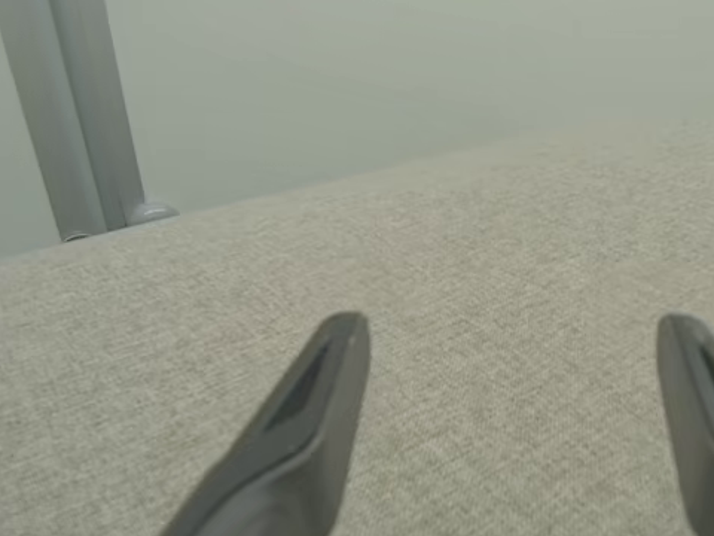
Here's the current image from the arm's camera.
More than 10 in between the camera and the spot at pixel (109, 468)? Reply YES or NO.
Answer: NO
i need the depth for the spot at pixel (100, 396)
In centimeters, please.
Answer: The spot at pixel (100, 396) sits about 18.2 cm away.
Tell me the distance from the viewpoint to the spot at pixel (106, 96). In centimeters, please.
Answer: The camera is 58.5 cm from the spot at pixel (106, 96).
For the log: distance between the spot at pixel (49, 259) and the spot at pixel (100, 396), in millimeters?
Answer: It comes to 102 mm.
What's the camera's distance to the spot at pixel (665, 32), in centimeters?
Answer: Looks like 85.4 cm.
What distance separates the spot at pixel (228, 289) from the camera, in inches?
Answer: The camera is 9.0 in from the spot at pixel (228, 289).
